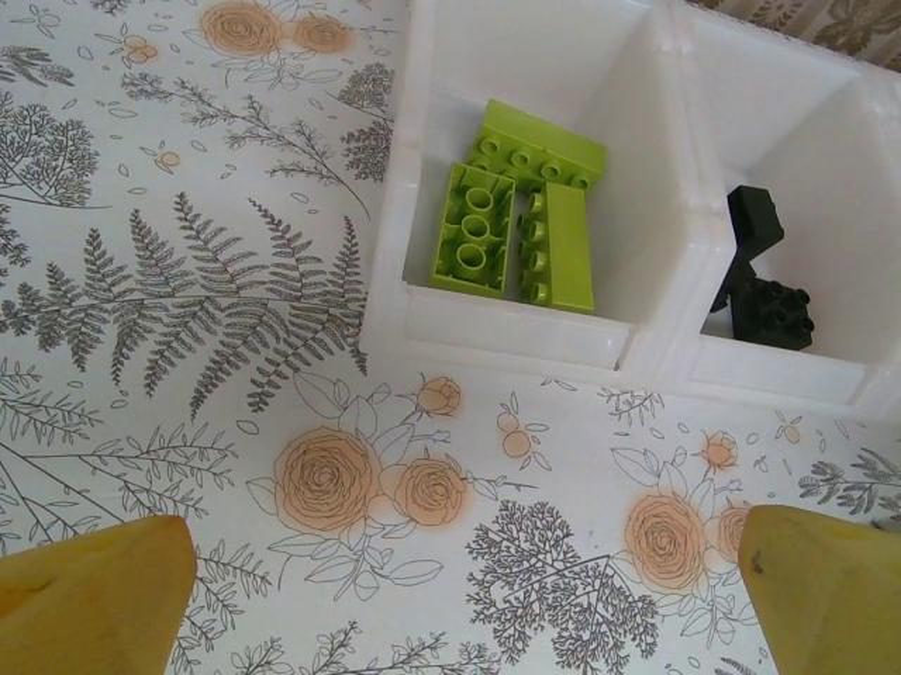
1. A horizontal scan of the image sees the lime green brick near [476, 224] before the small black lego near [770, 317]. At which edge, right or left, does the scan finish?
right
2. A gripper heading camera-right to come level with the small black lego near [770, 317] halts here. Which error is this, stopped short or overshot?
stopped short
